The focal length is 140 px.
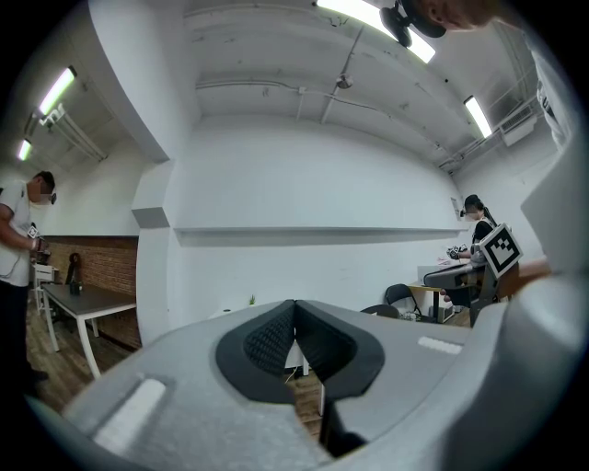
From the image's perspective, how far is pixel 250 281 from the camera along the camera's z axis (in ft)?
4.09

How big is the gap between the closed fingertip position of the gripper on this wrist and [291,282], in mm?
1280

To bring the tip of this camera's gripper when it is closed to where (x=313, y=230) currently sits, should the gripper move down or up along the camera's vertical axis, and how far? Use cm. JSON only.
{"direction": "up", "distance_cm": 9.0}

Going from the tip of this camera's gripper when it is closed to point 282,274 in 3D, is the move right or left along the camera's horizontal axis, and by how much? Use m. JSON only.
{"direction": "left", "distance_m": 0.126}

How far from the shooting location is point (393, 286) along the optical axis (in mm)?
1458

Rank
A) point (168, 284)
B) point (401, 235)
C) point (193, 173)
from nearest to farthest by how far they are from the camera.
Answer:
point (168, 284) → point (193, 173) → point (401, 235)

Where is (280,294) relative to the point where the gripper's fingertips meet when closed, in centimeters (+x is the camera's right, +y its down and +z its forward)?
(-14.2, 53.6, 116.0)

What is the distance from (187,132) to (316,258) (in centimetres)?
212.0

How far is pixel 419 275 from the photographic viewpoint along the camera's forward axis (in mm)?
1415

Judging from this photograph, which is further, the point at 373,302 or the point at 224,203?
the point at 373,302

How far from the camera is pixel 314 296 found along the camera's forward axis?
4.346 feet

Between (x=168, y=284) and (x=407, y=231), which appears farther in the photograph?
(x=407, y=231)

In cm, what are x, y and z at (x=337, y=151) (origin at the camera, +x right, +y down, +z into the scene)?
(57.4, -110.2, 165.0)

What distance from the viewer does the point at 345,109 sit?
156.3 cm

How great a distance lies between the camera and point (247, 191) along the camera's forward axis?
50.31 inches

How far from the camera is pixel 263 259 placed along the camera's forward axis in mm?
1320

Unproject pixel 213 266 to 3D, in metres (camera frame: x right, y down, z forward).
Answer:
(-0.782, 0.315, 1.211)

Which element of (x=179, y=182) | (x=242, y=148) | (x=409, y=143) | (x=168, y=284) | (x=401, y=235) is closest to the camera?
(x=168, y=284)

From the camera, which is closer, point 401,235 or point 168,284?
point 168,284

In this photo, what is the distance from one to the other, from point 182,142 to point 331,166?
5.846 feet

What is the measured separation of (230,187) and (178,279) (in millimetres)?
1036

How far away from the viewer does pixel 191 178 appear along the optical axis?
120.2cm

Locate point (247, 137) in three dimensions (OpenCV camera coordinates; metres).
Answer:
(-0.571, -1.172, 1.442)

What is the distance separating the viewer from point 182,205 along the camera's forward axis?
112.3 centimetres

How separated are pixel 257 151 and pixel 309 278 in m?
1.51

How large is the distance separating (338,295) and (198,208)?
65.30 inches

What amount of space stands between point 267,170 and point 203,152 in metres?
0.81
